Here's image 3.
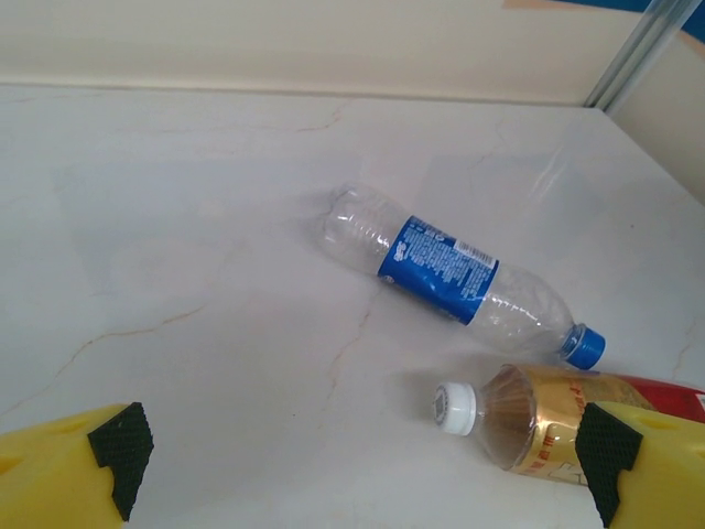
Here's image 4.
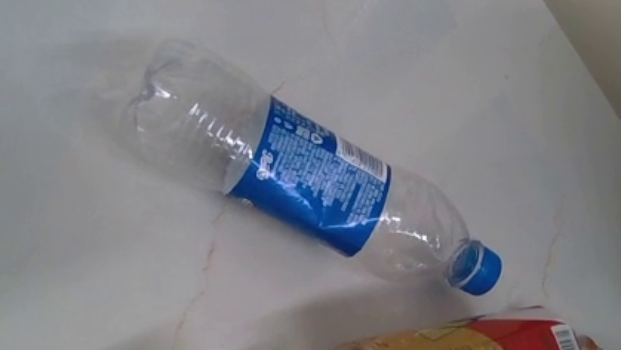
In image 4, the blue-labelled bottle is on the left.
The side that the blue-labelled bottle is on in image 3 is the right.
